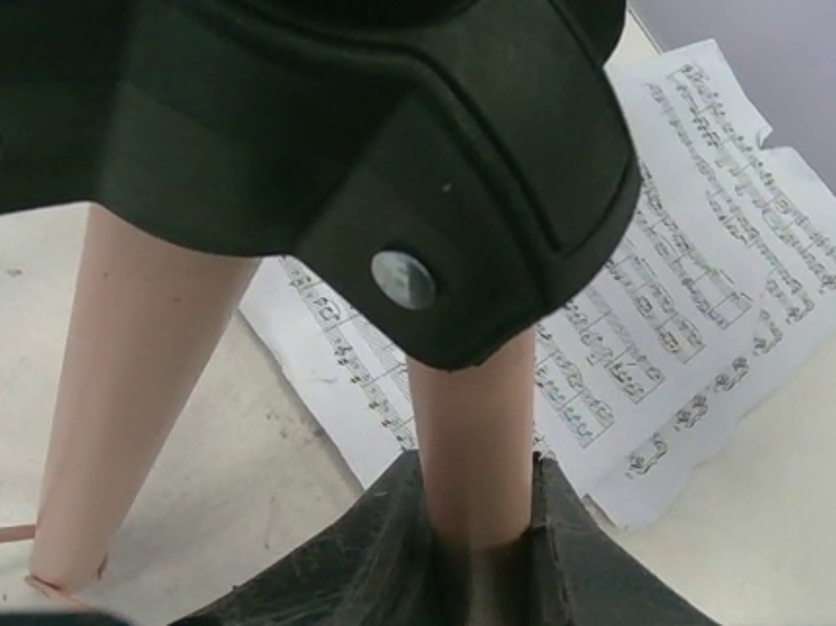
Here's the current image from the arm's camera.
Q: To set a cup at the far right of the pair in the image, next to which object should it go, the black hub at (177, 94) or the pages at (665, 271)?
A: the pages
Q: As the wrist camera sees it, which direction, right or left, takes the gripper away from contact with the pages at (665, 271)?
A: left
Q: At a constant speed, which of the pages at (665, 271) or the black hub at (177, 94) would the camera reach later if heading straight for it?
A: the pages
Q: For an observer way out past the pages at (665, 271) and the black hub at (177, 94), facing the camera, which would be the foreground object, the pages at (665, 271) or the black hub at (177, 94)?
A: the pages
